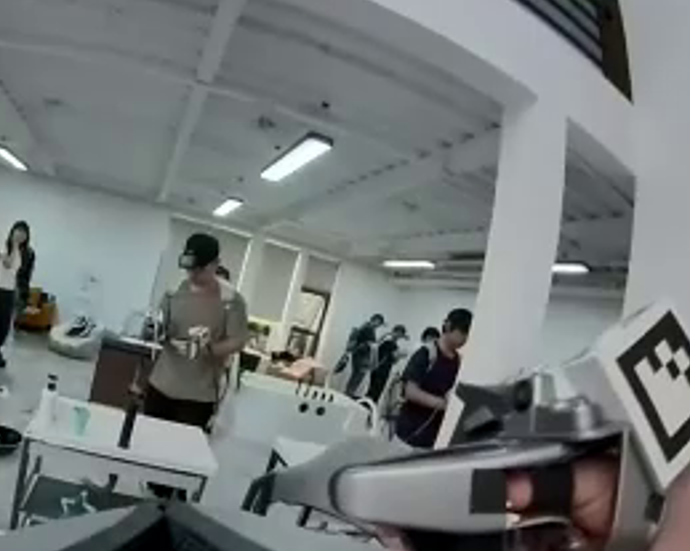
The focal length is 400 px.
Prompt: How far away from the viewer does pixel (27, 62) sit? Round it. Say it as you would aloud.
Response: Two hundred forty centimetres

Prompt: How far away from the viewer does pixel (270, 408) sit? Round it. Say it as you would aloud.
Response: Four hundred six centimetres

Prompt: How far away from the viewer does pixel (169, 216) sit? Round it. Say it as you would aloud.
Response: Four hundred eighty-two centimetres

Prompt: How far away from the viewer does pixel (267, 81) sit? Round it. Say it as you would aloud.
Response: Two hundred seventy-four centimetres

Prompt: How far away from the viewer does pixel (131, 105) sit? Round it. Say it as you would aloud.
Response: Three hundred twenty-two centimetres

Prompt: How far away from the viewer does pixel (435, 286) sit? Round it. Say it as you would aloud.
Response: Five hundred eighty-nine centimetres

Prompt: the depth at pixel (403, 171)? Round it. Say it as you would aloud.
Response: Three hundred eighty-eight centimetres

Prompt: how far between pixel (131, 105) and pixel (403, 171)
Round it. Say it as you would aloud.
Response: Two hundred fifty-seven centimetres

